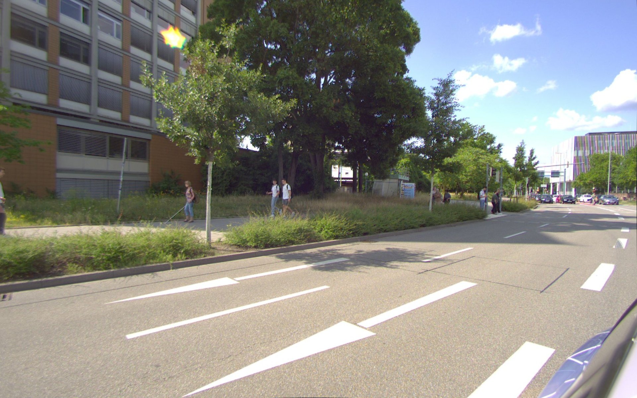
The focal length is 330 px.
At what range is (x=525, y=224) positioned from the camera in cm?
1611

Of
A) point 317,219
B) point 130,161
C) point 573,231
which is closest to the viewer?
point 317,219

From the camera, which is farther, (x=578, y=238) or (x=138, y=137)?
(x=138, y=137)

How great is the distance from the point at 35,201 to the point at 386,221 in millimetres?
15786

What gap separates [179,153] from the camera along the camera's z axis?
2572 centimetres

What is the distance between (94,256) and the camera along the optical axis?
598 centimetres

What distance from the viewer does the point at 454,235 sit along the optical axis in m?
11.9

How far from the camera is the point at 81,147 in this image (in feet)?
64.5

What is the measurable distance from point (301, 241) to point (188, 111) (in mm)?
4444

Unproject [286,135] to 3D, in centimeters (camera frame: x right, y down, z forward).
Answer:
(-142, -297, 1713)

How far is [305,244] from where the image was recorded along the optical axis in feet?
29.9

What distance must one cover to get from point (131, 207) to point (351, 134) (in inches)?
499

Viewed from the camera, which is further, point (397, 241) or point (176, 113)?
point (397, 241)

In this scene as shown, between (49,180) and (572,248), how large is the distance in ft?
77.3

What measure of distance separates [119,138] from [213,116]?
64.5ft

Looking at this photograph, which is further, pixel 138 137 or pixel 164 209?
pixel 138 137

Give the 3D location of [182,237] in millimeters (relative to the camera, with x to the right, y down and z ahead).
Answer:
(-3035, 941, 7584)

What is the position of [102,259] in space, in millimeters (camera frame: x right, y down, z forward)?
(-4173, 1212, 6490)

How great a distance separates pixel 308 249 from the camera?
29.2 ft

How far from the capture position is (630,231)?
13.2 metres

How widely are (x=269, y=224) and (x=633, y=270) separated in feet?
27.4

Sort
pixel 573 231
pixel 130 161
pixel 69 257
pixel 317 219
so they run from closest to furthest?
pixel 69 257 < pixel 317 219 < pixel 573 231 < pixel 130 161

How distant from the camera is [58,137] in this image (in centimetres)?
1871
